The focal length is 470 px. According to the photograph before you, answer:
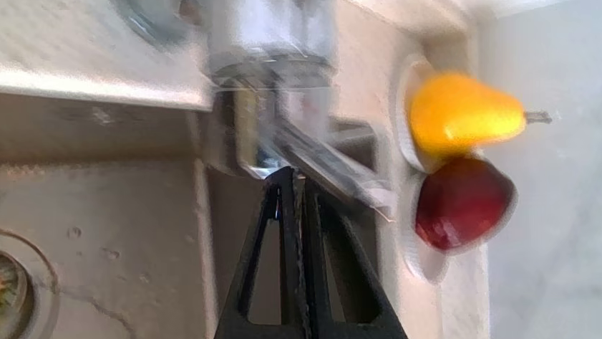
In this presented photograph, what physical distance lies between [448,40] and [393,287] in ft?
0.830

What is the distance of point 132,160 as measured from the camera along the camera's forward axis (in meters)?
0.421

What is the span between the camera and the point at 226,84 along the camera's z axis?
162 mm

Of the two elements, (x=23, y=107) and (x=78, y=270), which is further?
(x=78, y=270)

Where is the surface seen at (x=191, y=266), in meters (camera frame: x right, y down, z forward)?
(-0.116, 0.103, 0.478)

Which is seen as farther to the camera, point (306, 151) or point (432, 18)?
point (432, 18)

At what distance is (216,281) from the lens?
1.622 feet

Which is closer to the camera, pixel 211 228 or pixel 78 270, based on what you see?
pixel 78 270

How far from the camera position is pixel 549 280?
0.460 meters

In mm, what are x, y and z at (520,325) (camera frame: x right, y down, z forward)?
(215, 154, 472)

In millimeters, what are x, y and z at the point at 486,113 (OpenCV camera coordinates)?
(153, -46, 411)

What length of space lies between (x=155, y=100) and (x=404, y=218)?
0.885ft

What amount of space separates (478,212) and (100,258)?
1.062 feet

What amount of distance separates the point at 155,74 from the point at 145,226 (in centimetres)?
26.3

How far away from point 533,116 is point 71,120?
41.5cm

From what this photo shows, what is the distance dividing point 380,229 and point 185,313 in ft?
0.716

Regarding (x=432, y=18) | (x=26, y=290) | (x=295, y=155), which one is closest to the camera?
(x=295, y=155)

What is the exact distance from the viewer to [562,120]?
0.457 m

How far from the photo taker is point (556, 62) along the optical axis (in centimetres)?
46.1

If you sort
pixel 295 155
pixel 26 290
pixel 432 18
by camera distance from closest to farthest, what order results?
pixel 295 155, pixel 26 290, pixel 432 18

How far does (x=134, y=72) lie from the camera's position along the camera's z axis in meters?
0.190

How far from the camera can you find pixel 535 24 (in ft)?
1.538

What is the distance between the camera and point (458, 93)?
1.387 ft
